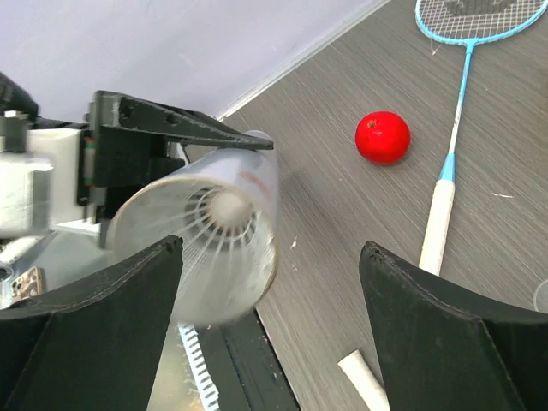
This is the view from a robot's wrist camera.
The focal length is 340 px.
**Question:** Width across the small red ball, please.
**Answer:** About 0.076 m across.

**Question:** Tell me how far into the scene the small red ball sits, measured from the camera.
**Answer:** 0.464 m.

